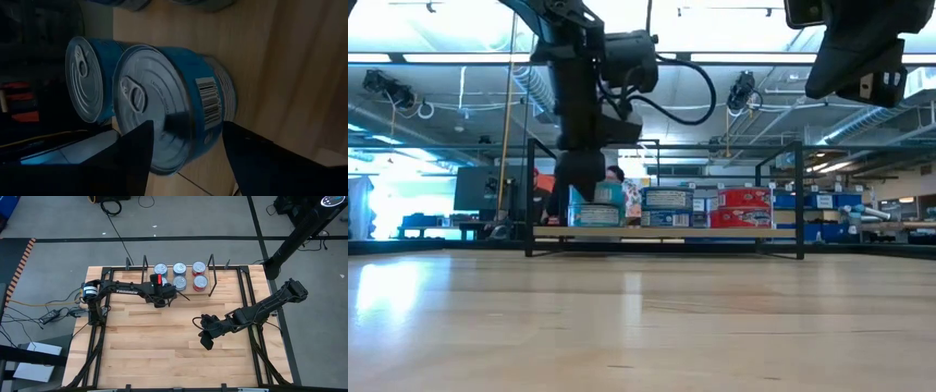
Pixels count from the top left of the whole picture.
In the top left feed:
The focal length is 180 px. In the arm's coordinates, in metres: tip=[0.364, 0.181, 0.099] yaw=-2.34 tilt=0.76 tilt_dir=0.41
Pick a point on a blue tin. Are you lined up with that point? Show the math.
Blue tin: pixel (169, 106)
Going straight down, the gripper lands at: (191, 130)
Gap right in the image ≈ -0.008 m
Gap up in the image ≈ 0.016 m
Image right, in the arm's axes = (cos(yaw), sin(yaw)) = (cos(-2.34), sin(-2.34)) = (-0.696, -0.718)
Image up, in the arm's axes = (-sin(yaw), cos(yaw)) = (0.718, -0.696)
Move = gap right * image right + gap up * image up = -0.008 * (-0.696, -0.718) + 0.016 * (0.718, -0.696) = (0.017, -0.005) m
New position = tip + move = (0.364, 0.181) + (0.017, -0.005) = (0.381, 0.176) m
Length of the move = sqrt(0.017^2 + (-0.005)^2) = 0.018 m
Lined up (within 0.02 m)? 0.018 < 0.02, so yes
